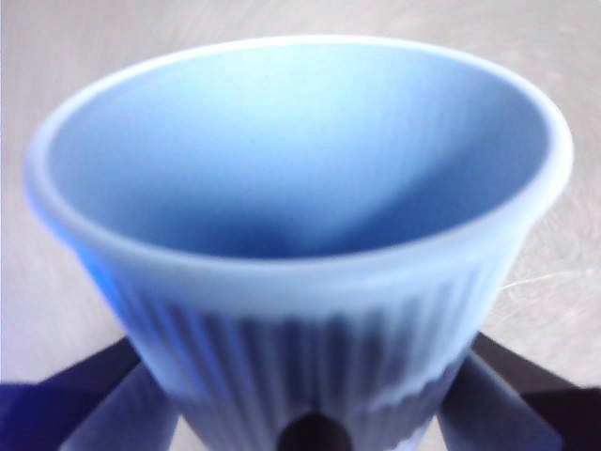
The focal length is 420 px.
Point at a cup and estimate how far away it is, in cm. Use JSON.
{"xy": [300, 236], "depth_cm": 12.6}
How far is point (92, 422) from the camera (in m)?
0.064
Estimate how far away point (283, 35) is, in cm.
26.6
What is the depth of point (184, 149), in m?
0.101
